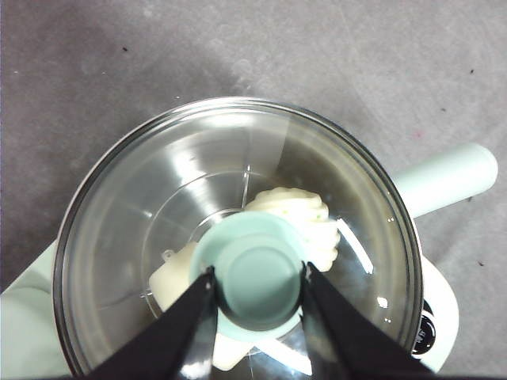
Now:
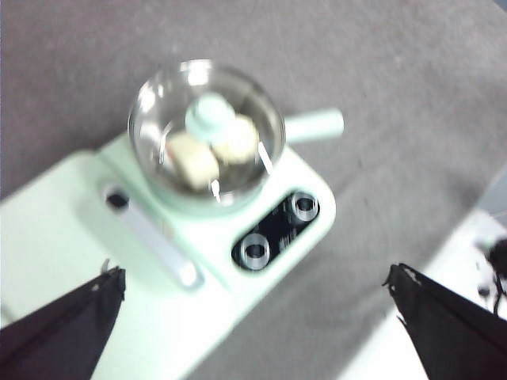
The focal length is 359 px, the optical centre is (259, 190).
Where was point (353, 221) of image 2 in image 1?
[464, 298]
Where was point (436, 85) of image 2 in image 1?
out of view
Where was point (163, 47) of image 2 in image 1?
[129, 16]
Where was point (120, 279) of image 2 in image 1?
on the gripper
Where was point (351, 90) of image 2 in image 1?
[452, 67]
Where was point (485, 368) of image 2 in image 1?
on the gripper
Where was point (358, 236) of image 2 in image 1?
[471, 322]
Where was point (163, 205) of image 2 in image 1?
hidden
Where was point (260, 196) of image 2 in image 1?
hidden
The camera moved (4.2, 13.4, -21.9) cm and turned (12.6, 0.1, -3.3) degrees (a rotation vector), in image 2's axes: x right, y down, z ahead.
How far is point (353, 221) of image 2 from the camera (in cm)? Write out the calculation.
Match in image 1: (464, 298)
Lens distortion: small
Corrected for the turn = (464, 298) rotated by (-12.6, -0.1, 3.3) degrees = (475, 405)
Disparity in y = 405 - 221 = 184 px
Pixels from centre = 405 - 190 = 215 px
Depth = (focal length · move down - pixels from centre · move ahead) / disparity = (359 · 13.4 - 215 · (-21.9)) / 184 = (4810.6 - (-4708.5)) / 184 = 9519.1 / 184 = 51.7 cm
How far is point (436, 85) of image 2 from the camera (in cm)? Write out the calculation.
Match in image 1: out of view, so can't triangulate
Estimated depth ≈ 62.0 cm
